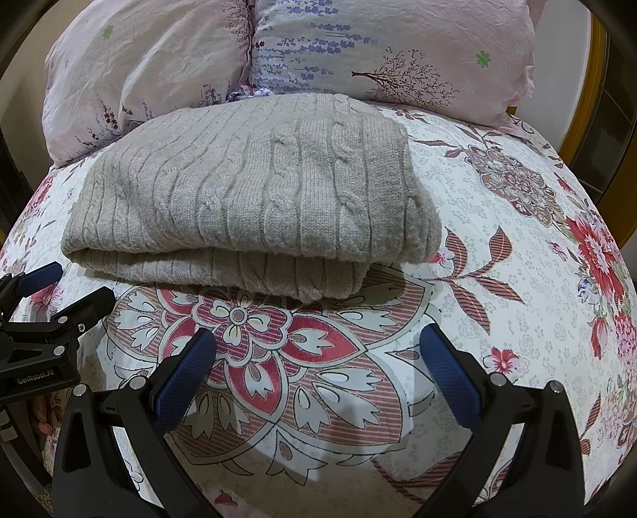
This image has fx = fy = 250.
Question: how far away is the sheet at 518,239 from the camera in this shot
I need it in cm. Roughly is fine.
Answer: 14 cm

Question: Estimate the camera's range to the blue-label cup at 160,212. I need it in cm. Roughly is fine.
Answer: not visible

